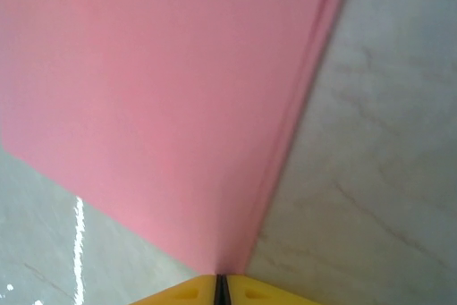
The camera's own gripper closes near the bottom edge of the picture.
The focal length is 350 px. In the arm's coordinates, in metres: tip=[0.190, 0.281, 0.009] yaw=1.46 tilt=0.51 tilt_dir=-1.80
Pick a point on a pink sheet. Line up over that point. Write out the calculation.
Pink sheet: pixel (153, 65)
Going straight down, the gripper lands at: (225, 289)
Error right in the picture ≈ -0.017 m
Error up in the picture ≈ 0.059 m
Picture right, in the arm's axes = (cos(yaw), sin(yaw)) = (cos(1.46), sin(1.46)) = (0.111, 0.994)
Picture up, in the arm's axes = (-sin(yaw), cos(yaw)) = (-0.994, 0.111)
Move = error right × picture right + error up × picture up = -0.017 × (0.111, 0.994) + 0.059 × (-0.994, 0.111) = (-0.061, -0.010) m
Goal = tip + move = (0.190, 0.281) + (-0.061, -0.010) = (0.129, 0.271) m
Distance to move = √((-0.061)² + (-0.010)²) = 0.062 m
Lined up to begin with (within 0.02 m)? 0.062 ≥ 0.02, so no
